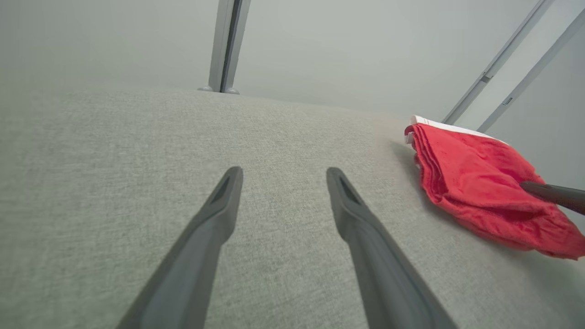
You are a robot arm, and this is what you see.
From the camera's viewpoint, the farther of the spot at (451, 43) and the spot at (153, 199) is the spot at (451, 43).
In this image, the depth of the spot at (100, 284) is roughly 3.8 inches.
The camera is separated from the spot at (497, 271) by 7.6 inches.
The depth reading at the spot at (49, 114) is 6.6 inches.
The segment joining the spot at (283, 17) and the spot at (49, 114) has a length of 19.6 inches.
